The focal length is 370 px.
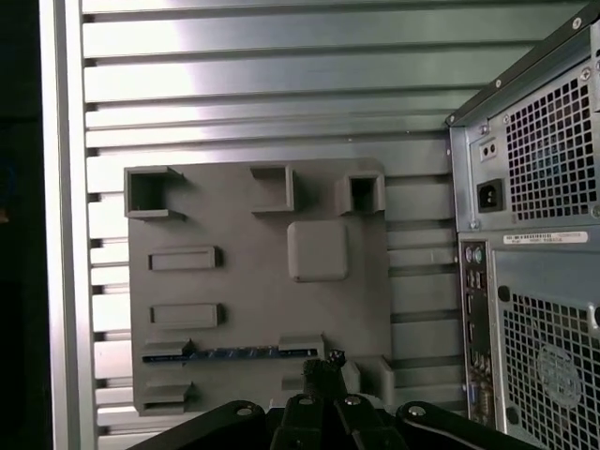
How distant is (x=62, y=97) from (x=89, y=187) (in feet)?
0.272

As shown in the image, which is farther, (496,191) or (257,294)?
(257,294)

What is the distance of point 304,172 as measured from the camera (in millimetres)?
317

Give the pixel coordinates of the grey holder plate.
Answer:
[245,211]

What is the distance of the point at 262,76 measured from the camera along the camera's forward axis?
0.325 metres

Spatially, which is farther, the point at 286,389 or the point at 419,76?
the point at 419,76

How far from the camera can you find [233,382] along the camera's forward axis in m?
0.308

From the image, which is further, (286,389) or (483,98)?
(286,389)

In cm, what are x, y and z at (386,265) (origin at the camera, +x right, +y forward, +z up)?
(7.5, 31.6, -3.0)

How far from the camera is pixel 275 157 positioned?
0.323 meters

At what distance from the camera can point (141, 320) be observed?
307 mm

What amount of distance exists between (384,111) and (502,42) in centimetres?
12.7

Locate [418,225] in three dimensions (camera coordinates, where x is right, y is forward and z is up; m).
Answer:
(0.105, 0.325, 0.004)

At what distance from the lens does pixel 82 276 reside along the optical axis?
315 millimetres

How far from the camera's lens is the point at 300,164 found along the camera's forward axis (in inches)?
12.48

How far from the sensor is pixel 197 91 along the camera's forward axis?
323 millimetres

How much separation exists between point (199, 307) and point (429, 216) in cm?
21.0

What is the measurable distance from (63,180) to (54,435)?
216mm
